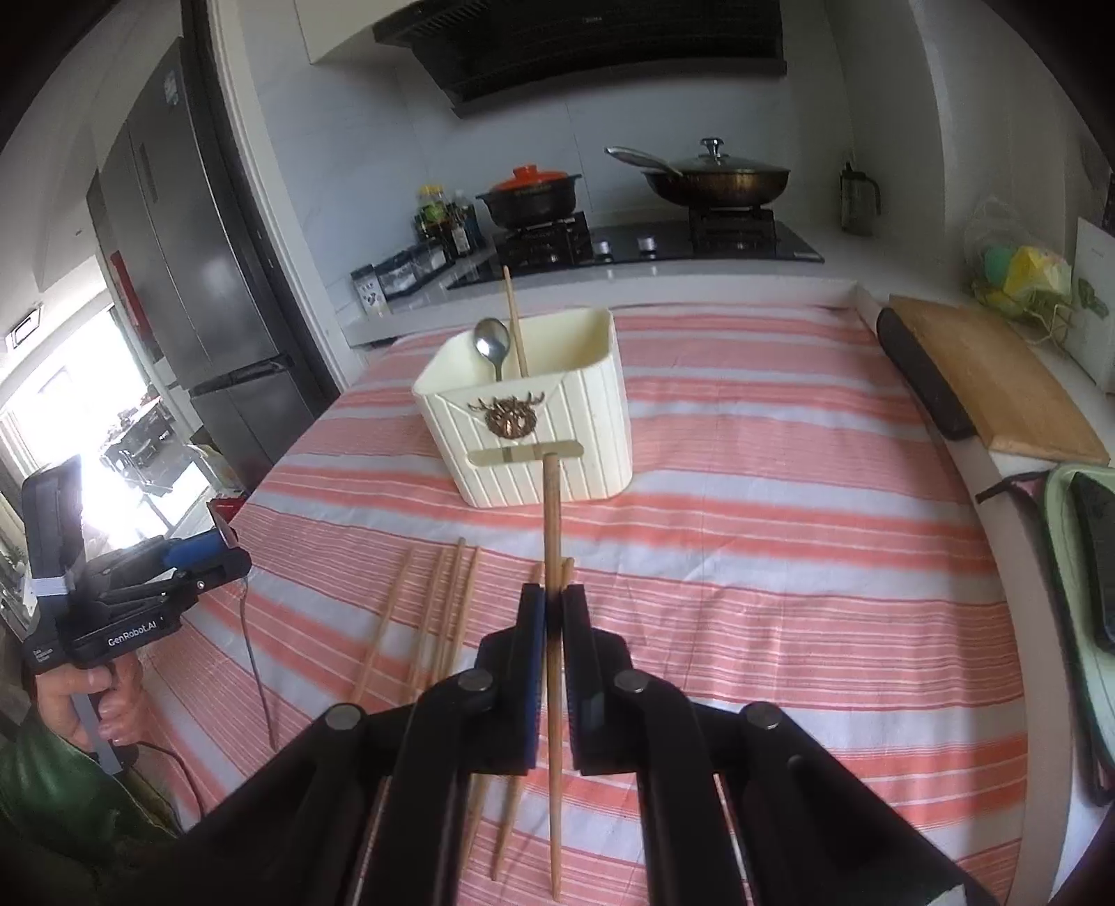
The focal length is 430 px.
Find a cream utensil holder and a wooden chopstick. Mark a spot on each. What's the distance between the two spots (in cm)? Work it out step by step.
Cream utensil holder: pixel (571, 401), depth ≈ 30.3 cm
Wooden chopstick: pixel (396, 586), depth ≈ 34.3 cm
Difference across the image ≈ 20.8 cm
Depth difference = 34.3 - 30.3 = 4.0 cm
Straight-line distance = √(difference across the image² + depth difference²) = √(20.8² + 4.0²) = 21.2 cm
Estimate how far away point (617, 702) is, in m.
0.07
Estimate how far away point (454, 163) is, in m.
1.02
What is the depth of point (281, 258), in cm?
68.0
